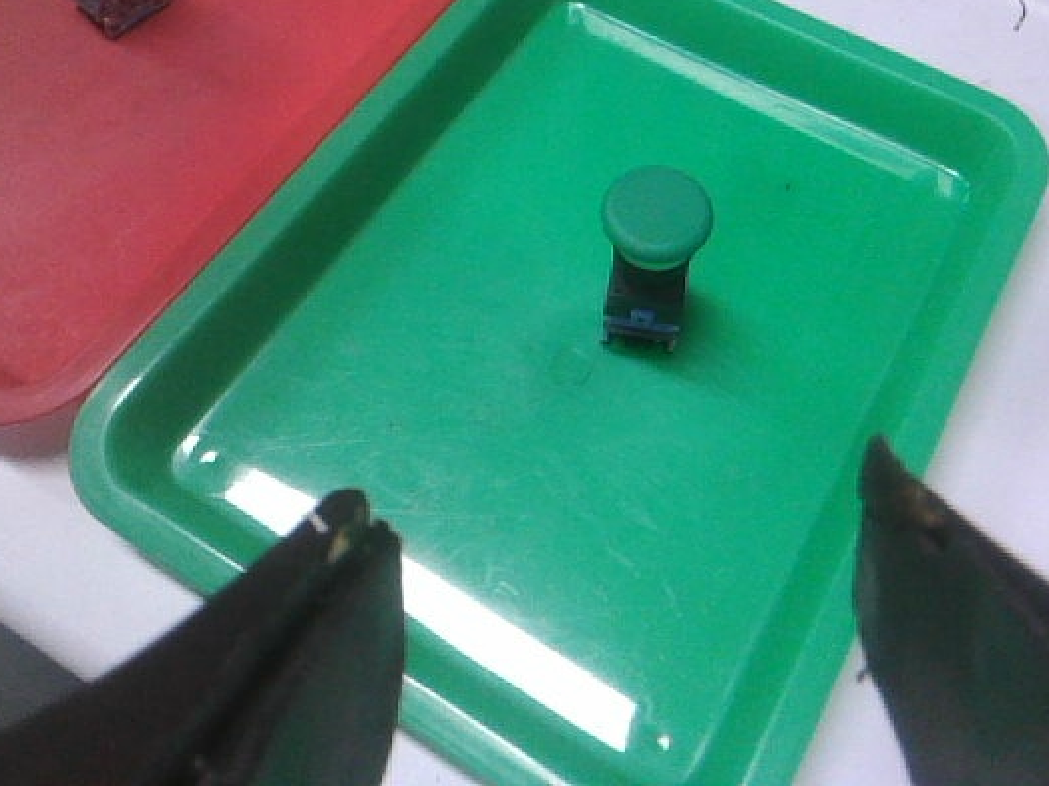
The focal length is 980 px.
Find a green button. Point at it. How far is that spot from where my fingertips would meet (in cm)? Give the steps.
Where the fingertips would meet: pixel (628, 554), depth ≈ 11.7 cm
Green button: pixel (655, 209), depth ≈ 32.7 cm
Ahead = object depth - fingertip depth = 32.7 - 11.7 = 21.0 cm
Right of the fingertips ≈ 1.5 cm
Down from the fingertips ≈ -5.7 cm
Total distance = √(ahead² + right² + down²) = √(21.0² + 1.5² + (-5.7)²) = 21.8 cm
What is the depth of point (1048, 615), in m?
0.080
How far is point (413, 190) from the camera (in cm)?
41.7
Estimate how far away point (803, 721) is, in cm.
29.1
